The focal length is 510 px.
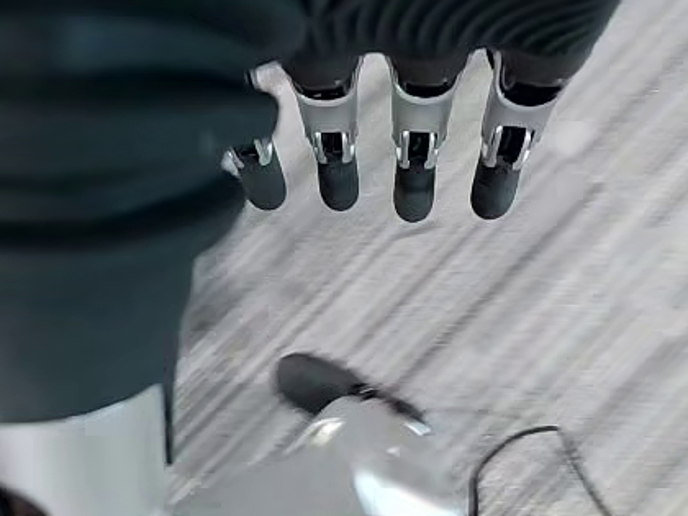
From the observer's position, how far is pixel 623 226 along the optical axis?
592 mm

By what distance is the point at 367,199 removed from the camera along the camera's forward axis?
25.27 inches

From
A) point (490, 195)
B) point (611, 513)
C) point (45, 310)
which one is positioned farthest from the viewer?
point (611, 513)

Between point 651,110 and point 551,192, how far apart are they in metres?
0.153

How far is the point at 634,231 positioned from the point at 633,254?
27mm

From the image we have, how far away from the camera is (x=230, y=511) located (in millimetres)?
223

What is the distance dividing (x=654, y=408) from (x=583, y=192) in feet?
0.851

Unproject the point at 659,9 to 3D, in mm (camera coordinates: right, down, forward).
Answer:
(385, -301, 656)

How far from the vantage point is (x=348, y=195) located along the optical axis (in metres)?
0.198

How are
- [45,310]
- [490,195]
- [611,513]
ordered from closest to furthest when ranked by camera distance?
1. [45,310]
2. [490,195]
3. [611,513]

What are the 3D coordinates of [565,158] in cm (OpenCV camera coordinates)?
(26.4, -11.8, 62.4)

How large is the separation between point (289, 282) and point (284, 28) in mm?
564

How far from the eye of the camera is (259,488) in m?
0.251

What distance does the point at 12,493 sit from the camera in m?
0.059

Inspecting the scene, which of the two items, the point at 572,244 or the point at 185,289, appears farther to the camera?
the point at 572,244

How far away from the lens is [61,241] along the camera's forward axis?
49 millimetres

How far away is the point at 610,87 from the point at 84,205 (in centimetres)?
71.1

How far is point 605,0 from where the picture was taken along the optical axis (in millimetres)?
86

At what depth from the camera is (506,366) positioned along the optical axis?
56.8cm

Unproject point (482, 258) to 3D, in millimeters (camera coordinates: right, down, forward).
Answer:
(163, 0, 604)

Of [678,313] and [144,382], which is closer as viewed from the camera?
[144,382]

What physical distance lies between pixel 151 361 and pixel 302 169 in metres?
0.615

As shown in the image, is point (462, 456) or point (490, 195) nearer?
point (490, 195)
